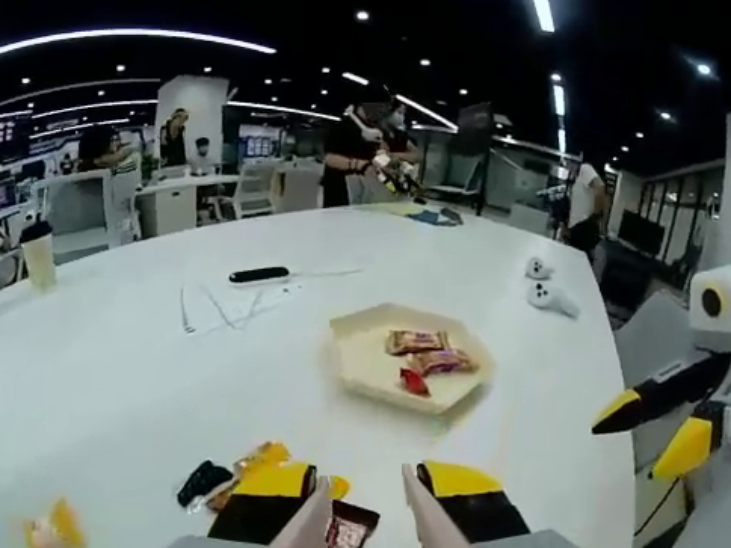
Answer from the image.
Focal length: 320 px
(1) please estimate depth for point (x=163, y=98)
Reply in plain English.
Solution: Looks like 3.94 m.
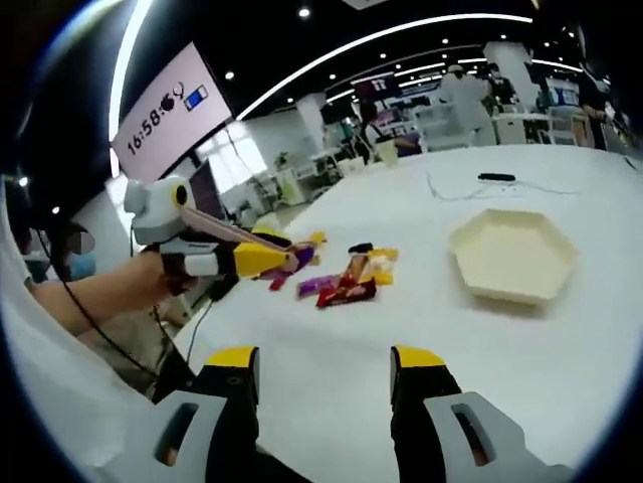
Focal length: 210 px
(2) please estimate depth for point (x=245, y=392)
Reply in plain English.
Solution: Looks like 0.06 m.
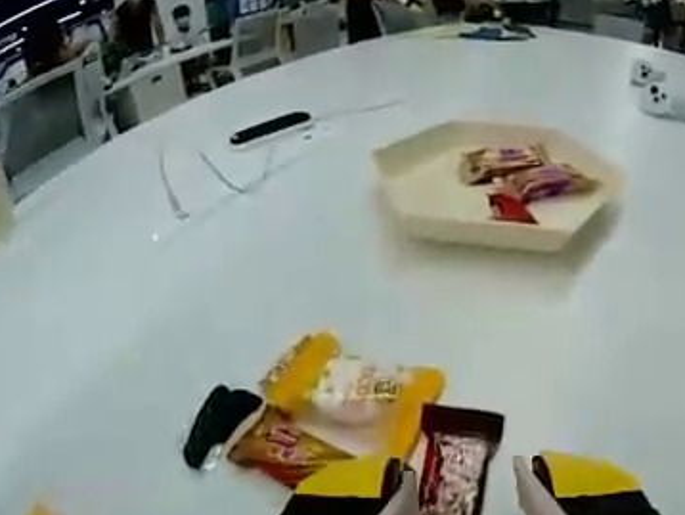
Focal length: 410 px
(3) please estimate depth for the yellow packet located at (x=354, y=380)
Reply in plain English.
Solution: Looks like 0.19 m.
